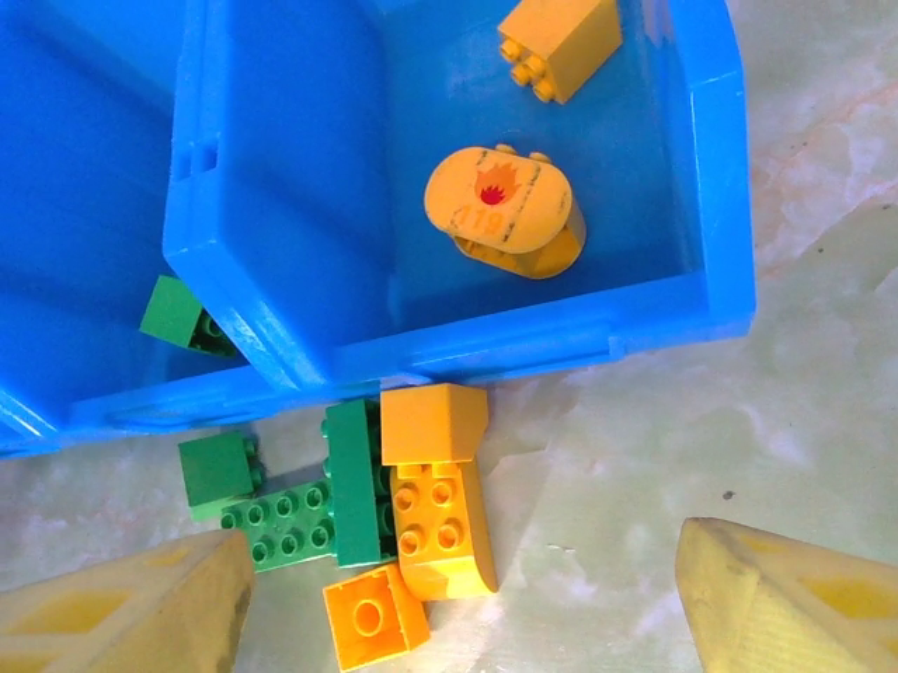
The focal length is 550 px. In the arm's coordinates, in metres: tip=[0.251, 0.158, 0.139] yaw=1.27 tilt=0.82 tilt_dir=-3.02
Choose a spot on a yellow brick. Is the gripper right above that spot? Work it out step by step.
Yellow brick: pixel (556, 42)
Spot straight below the gripper: (602, 521)
Error right in the picture ≈ 0.008 m, ignoring height (the point only appears left of the landing spot because of the viewpoint)
Error up in the picture ≈ 0.188 m
Picture right, in the arm's axes = (cos(yaw), sin(yaw)) = (cos(1.27), sin(1.27)) = (0.296, 0.955)
Picture up, in the arm's axes = (-sin(yaw), cos(yaw)) = (-0.955, 0.296)
Move = error right * picture right + error up * picture up = 0.008 * (0.296, 0.955) + 0.188 * (-0.955, 0.296) = (-0.177, 0.063) m
New position = tip + move = (0.251, 0.158) + (-0.177, 0.063) = (0.074, 0.221) m
Length of the move = sqrt((-0.177)^2 + 0.063^2) = 0.188 m
Lined up (within 0.02 m)? 0.188 >= 0.02, so no
